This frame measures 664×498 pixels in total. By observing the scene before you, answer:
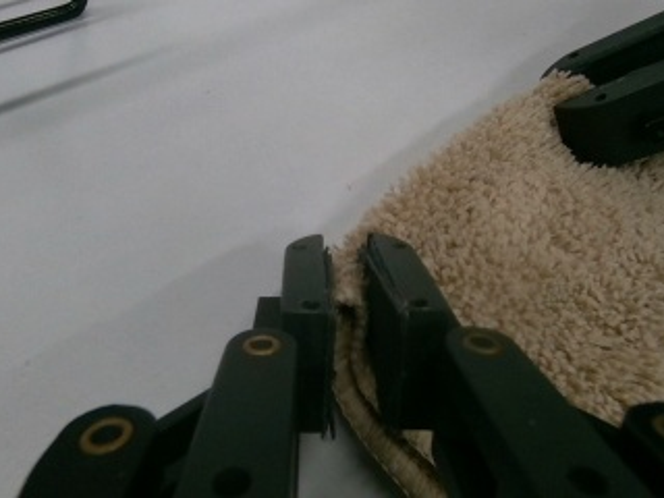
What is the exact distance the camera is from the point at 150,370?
9.8 centimetres

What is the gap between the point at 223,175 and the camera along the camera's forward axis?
0.124m

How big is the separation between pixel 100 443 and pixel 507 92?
0.164 meters

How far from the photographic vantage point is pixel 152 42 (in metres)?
0.140

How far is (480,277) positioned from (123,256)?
8.4cm

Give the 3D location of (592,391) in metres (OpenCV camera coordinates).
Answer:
(0.052, 0.029, 0.094)

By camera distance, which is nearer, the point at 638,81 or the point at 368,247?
the point at 368,247

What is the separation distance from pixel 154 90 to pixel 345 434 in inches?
4.35

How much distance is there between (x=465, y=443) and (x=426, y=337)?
1.6 centimetres

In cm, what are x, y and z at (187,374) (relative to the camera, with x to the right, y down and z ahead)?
(-3.3, 2.8, 9.9)

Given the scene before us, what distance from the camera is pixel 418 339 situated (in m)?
0.073

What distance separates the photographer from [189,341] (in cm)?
10.3

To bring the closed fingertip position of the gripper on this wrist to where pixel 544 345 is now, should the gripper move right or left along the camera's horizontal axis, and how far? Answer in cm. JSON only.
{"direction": "right", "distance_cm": 4.3}

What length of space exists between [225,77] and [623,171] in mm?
120

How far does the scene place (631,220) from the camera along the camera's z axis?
12.0cm

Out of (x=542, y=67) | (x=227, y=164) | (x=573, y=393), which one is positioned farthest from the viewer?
(x=542, y=67)

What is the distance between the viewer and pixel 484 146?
4.71 inches

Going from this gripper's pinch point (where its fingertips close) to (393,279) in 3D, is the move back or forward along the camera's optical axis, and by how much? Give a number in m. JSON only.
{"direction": "back", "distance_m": 0.034}

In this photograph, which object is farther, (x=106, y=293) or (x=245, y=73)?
(x=245, y=73)

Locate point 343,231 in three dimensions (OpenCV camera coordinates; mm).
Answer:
(3, -5, 124)

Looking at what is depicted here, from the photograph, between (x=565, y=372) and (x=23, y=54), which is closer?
(x=565, y=372)

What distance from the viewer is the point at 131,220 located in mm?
113

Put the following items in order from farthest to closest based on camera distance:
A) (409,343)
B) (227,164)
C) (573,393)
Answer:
(227,164), (573,393), (409,343)

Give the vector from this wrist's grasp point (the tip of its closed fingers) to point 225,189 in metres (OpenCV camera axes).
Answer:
(-0.031, -0.024, 0.008)

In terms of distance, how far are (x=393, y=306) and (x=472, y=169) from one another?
0.178ft

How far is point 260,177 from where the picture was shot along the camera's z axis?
127 mm

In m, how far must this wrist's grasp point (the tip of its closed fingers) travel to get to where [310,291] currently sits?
0.037
